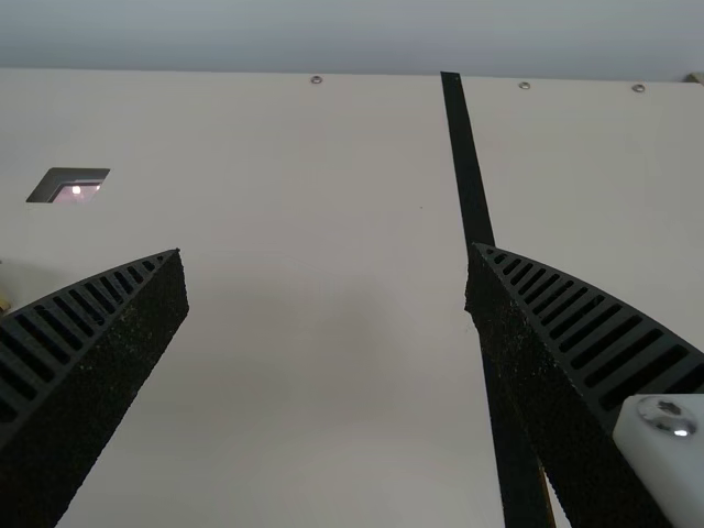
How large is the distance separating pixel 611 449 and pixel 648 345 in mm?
23

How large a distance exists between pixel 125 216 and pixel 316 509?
30.1cm

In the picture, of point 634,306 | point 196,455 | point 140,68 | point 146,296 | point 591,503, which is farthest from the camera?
point 140,68

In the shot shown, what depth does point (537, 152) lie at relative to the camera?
0.432m

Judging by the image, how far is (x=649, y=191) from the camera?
39.6 centimetres

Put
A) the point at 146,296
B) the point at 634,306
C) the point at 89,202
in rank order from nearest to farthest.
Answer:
the point at 146,296 → the point at 634,306 → the point at 89,202

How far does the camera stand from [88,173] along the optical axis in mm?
432

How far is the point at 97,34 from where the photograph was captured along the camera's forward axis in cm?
58.4

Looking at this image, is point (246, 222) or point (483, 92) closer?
point (246, 222)

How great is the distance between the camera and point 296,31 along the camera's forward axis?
22.26 inches

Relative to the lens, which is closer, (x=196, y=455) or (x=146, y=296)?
(x=146, y=296)

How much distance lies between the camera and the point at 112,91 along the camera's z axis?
0.529m

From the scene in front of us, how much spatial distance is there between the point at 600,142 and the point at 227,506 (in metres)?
0.464

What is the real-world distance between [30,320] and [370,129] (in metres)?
0.420

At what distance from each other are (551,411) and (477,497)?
0.195 metres

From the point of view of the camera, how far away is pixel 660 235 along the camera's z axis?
0.362 meters

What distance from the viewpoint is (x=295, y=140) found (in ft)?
1.495

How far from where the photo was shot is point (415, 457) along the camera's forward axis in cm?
25.6

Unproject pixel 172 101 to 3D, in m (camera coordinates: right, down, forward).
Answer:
(-0.216, -0.193, 0.512)

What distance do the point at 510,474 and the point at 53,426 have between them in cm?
24.6

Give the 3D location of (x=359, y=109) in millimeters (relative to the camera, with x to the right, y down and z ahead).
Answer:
(7, -175, 489)

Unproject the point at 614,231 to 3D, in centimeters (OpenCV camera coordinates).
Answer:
(22.3, -2.7, 36.6)

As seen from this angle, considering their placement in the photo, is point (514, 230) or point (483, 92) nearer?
point (514, 230)
